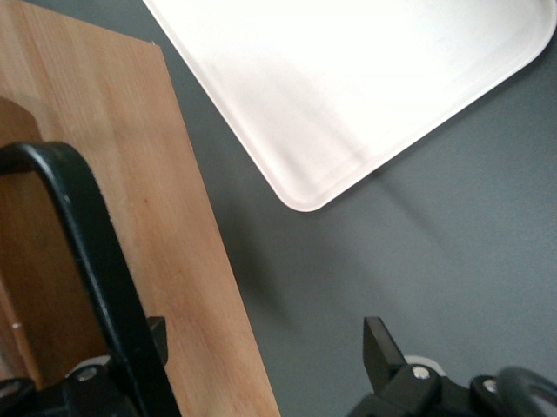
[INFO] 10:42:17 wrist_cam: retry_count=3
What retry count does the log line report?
The log line reports a retry count of 3.
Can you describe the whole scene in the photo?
A pale, tray-like object with a rounded corner and a light brown wooden piece rest on or above a plain grey surface. Black gripper parts with metal screws reach in from the bottom, and a curved black bar crosses the wood on the left.
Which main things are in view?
White tray-like object, wooden piece, grey surface, curved black bar, black gripper parts
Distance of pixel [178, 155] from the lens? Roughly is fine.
21 centimetres
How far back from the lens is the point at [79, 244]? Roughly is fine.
10 centimetres
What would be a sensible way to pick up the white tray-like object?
Grip it by its edge
